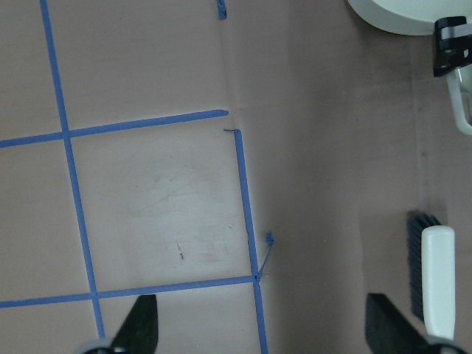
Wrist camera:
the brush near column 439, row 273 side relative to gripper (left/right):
right
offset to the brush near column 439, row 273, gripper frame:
right: 9.2 inches, down: 3.5 inches, forward: 10.0 inches
